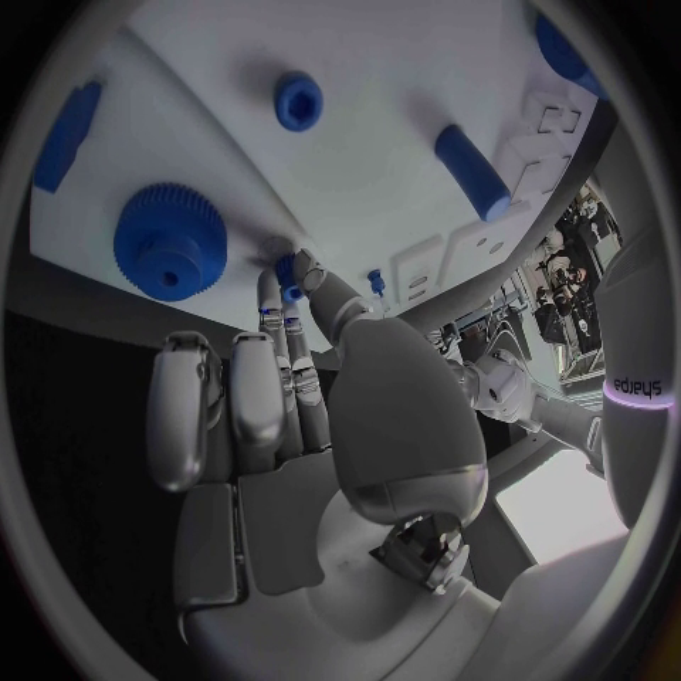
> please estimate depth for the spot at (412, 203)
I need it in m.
Maybe 0.106 meters.
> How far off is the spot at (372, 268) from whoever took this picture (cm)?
It's roughly 17.0 centimeters from the lens.
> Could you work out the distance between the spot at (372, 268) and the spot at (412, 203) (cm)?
Looks like 6.9 centimeters.
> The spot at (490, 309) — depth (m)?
Looks like 1.042 meters.
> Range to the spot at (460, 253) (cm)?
It's 17.5 centimeters away.
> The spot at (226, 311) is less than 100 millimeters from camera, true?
no
